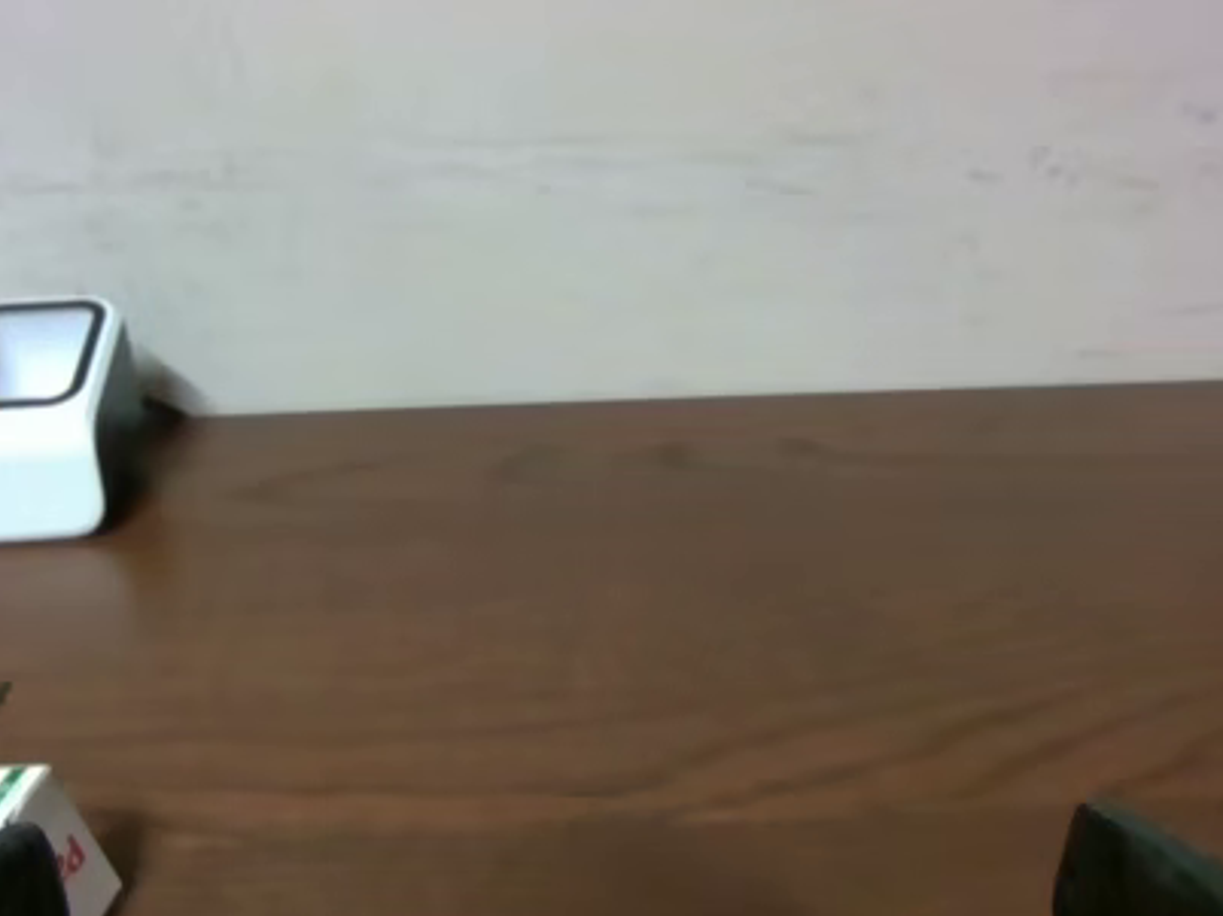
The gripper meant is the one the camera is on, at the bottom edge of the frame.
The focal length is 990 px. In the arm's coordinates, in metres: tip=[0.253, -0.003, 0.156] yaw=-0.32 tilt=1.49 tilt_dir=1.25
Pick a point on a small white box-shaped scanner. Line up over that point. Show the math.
Small white box-shaped scanner: at (25, 421)
Spot straight below the gripper: below the image
Gap right in the image ≈ -0.245 m
Gap up in the image ≈ 0.362 m
Image right, in the arm's axes = (cos(yaw), sin(yaw)) = (cos(-0.32), sin(-0.32)) = (0.949, -0.315)
Image up, in the arm's axes = (-sin(yaw), cos(yaw)) = (0.315, 0.949)
Move = gap right × image right + gap up × image up = -0.245 × (0.949, -0.315) + 0.362 × (0.315, 0.949) = (-0.118, 0.421) m
Goal = tip + move = (0.253, -0.003) + (-0.118, 0.421) = (0.135, 0.418) m
Length of the move = √((-0.118)² + 0.421²) = 0.437 m
Lined up before the move (within 0.02 m)? 0.437 ≥ 0.02, so no
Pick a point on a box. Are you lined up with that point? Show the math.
Box: at (13, 792)
Spot straight below the gripper: below the image
Gap right in the image ≈ -0.146 m
Gap up in the image ≈ 0.132 m
Image right, in the arm's axes = (cos(yaw), sin(yaw)) = (cos(-0.32), sin(-0.32)) = (0.949, -0.315)
Image up, in the arm's axes = (-sin(yaw), cos(yaw)) = (0.315, 0.949)
Move = gap right × image right + gap up × image up = -0.146 × (0.949, -0.315) + 0.132 × (0.315, 0.949) = (-0.097, 0.171) m
Goal = tip + move = (0.253, -0.003) + (-0.097, 0.171) = (0.156, 0.168) m
Length of the move = √((-0.097)² + 0.171²) = 0.197 m
Lined up (within 0.02 m)? 0.197 ≥ 0.02, so no
